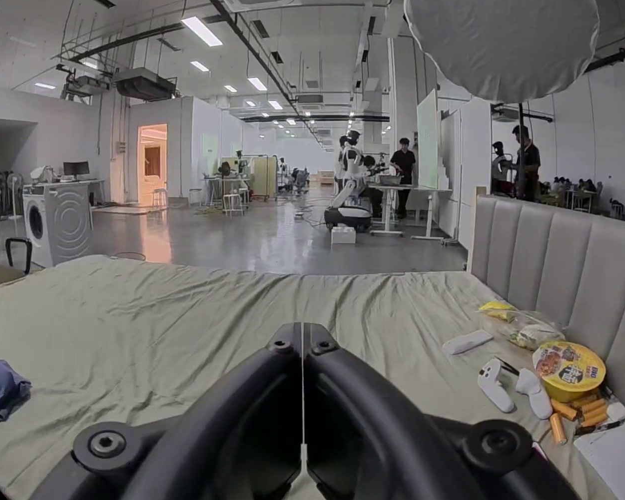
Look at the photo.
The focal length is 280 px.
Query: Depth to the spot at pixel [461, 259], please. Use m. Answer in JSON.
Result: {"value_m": 2.871}
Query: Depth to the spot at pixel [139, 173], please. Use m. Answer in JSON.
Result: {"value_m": 6.561}
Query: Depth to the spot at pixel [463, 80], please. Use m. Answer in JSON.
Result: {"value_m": 0.985}
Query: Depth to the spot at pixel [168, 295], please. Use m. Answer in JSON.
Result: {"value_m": 0.916}
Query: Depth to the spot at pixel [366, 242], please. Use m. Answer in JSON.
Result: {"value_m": 3.718}
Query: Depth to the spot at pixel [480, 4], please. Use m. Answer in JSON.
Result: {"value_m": 0.665}
